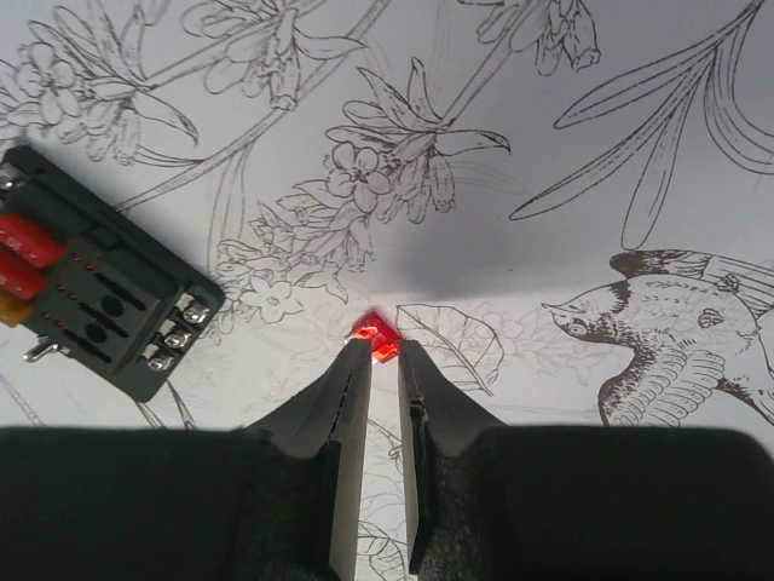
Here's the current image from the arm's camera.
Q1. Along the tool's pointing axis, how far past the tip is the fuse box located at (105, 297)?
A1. 19 millimeters.

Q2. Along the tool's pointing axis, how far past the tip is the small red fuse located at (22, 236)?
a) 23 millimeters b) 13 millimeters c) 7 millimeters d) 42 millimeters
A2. a) 23 millimeters

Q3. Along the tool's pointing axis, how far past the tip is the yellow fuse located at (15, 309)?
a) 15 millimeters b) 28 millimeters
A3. a) 15 millimeters

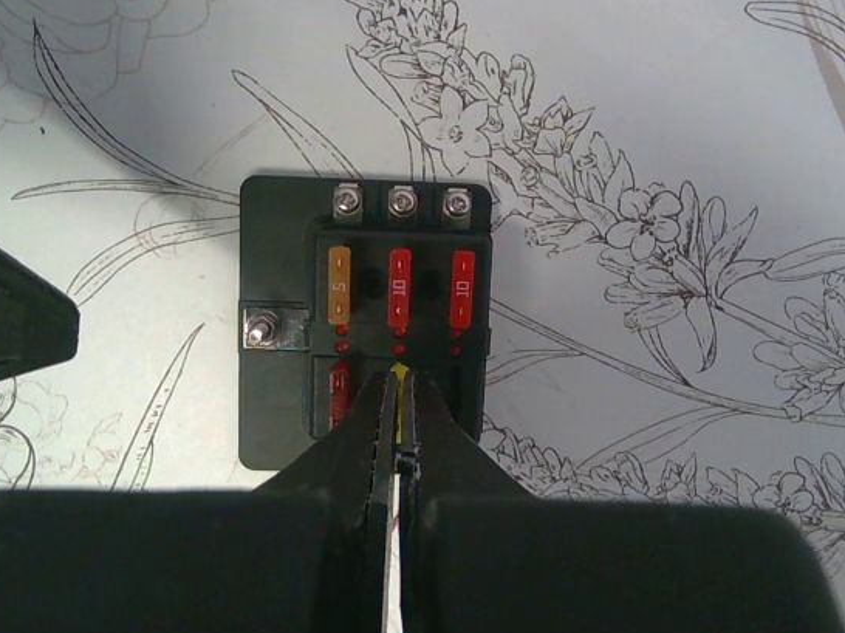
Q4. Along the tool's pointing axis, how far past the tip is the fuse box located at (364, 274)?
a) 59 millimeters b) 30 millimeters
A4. b) 30 millimeters

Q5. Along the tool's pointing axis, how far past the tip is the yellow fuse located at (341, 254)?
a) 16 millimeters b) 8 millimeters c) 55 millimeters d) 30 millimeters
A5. d) 30 millimeters

